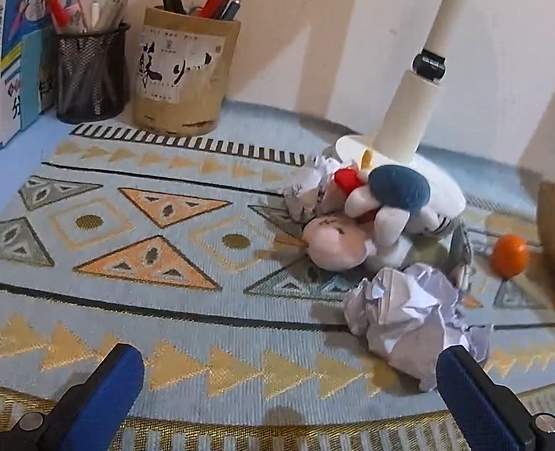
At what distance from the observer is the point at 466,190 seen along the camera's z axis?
16.24 inches

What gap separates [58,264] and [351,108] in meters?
0.366

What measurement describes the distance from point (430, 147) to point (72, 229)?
442 millimetres

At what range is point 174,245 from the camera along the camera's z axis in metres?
0.208

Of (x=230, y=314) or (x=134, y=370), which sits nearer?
(x=134, y=370)

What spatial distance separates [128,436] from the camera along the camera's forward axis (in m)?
0.113

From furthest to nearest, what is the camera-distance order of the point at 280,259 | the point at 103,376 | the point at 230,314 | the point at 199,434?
the point at 280,259 > the point at 230,314 > the point at 199,434 > the point at 103,376

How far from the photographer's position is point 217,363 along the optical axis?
153mm

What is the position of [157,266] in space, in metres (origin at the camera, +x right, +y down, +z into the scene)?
(-0.069, 0.023, 0.191)

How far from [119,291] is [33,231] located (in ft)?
0.260

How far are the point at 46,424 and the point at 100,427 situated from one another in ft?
0.054

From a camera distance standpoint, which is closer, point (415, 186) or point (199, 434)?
point (199, 434)

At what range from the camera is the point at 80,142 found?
27.8 centimetres

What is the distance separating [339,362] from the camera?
0.169 metres

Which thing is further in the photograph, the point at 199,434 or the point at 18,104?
the point at 18,104

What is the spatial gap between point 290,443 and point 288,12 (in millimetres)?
390

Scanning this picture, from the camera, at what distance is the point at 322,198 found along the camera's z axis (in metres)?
0.237

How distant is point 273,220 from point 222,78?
0.529 ft

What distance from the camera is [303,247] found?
0.237 metres

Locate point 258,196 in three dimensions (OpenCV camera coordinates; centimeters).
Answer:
(-1.5, -2.2, 27.3)

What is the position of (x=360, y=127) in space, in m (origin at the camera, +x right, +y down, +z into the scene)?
(0.105, -0.126, 0.431)

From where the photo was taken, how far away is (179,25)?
25.7cm

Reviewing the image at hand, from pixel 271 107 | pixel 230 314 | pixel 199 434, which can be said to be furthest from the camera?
pixel 271 107
